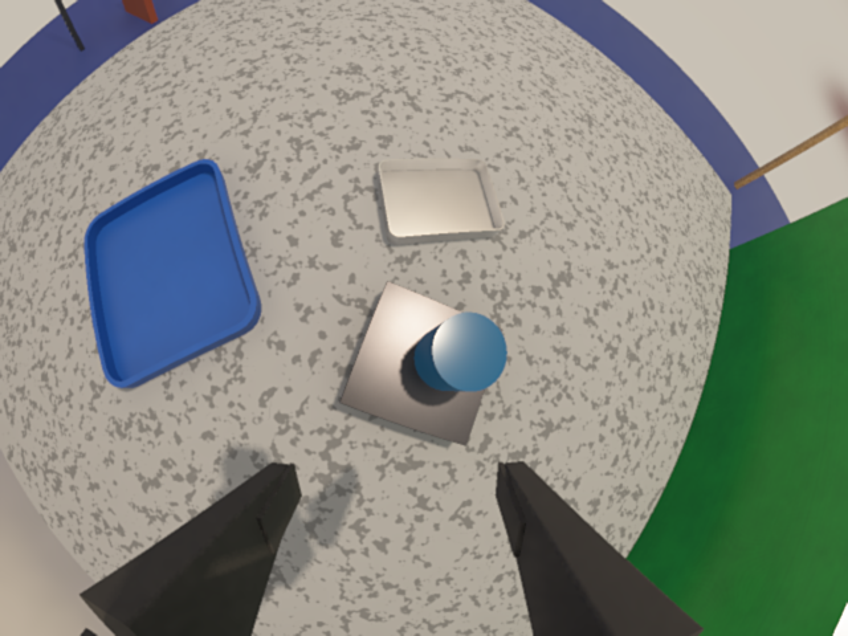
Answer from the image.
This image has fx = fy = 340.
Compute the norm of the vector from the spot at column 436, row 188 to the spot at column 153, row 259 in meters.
0.288
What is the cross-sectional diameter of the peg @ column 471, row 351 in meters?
0.050
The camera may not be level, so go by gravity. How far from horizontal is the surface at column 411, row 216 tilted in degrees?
0
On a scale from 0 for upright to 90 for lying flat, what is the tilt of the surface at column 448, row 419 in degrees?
90
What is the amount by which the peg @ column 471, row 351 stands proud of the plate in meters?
0.054
